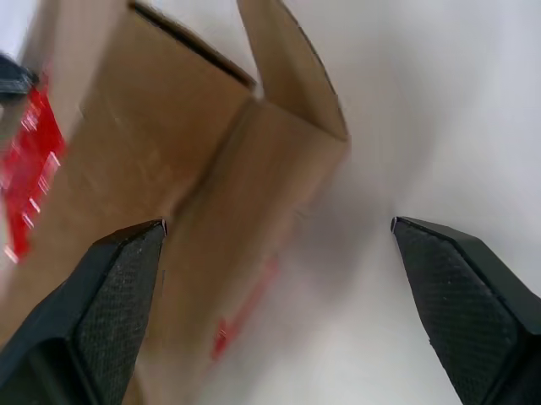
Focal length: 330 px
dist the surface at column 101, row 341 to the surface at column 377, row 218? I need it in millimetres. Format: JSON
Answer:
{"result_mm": 83}
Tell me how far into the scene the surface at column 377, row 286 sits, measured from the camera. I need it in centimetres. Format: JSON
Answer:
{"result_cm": 10.4}
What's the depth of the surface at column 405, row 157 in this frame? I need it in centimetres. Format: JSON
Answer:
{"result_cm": 10.4}
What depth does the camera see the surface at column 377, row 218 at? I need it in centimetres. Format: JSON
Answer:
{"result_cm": 10.6}
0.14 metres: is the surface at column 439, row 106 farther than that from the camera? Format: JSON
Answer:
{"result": false}
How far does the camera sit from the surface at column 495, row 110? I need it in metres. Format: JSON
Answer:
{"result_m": 0.093}
